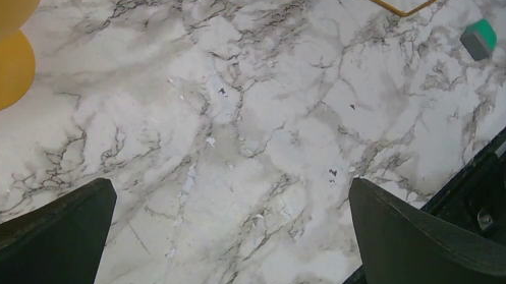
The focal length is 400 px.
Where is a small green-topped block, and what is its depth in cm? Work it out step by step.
Position in the image: (478, 38)
Endpoints: (470, 25), (490, 55)
Size in pixels = √((490 − 470)² + (55 − 25)²) = 36 px
Real size ≈ 4.9 cm
Depth = focal length × real size ÷ size in pixels = 400 × 4.9 ÷ 36 = 54.4 cm
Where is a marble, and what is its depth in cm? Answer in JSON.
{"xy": [213, 76], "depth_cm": 35.1}
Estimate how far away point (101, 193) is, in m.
0.14
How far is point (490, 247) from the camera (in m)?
0.08
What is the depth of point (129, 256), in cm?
28.8
